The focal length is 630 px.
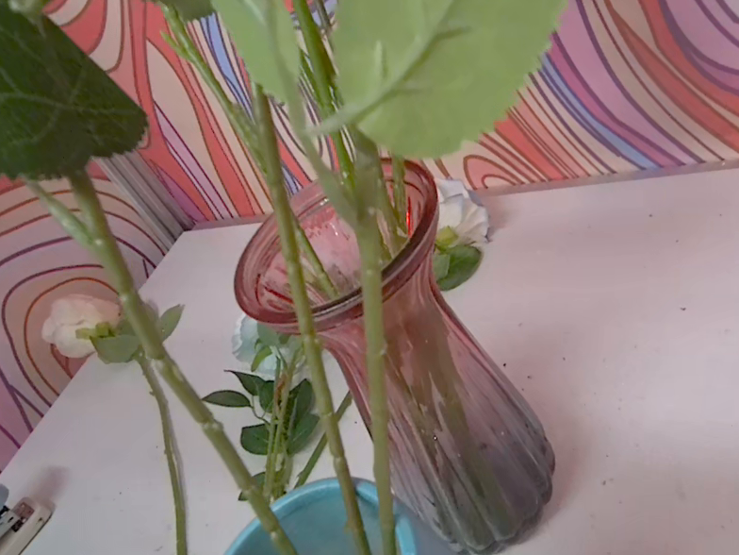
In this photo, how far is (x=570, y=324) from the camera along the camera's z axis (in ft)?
1.607

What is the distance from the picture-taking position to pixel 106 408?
28.19 inches

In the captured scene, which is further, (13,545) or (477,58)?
(13,545)

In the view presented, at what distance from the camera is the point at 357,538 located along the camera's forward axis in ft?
0.632

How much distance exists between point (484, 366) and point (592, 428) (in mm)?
122

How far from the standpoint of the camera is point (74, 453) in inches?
26.86

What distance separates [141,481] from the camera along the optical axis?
0.600m

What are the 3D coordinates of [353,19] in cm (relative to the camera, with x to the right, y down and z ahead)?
(-0.1, -3.4, 10.1)

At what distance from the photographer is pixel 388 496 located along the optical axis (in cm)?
17.7

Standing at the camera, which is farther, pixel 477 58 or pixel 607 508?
pixel 607 508

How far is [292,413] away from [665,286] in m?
0.324

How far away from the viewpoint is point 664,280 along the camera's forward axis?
1.560 feet

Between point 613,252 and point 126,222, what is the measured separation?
64.5 centimetres

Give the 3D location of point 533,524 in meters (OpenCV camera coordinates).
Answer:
(0.104, 0.148, 0.379)

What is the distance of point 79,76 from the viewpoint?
0.158 metres

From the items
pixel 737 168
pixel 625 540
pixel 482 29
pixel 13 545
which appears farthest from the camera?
pixel 13 545

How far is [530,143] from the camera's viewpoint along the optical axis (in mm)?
658

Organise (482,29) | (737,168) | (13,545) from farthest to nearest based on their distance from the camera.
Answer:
(13,545), (737,168), (482,29)

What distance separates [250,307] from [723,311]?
13.25 inches

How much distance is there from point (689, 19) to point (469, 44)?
0.523m

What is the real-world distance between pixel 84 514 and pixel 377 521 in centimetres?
50.5

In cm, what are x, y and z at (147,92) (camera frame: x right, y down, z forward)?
(-24.7, -19.2, 84.7)
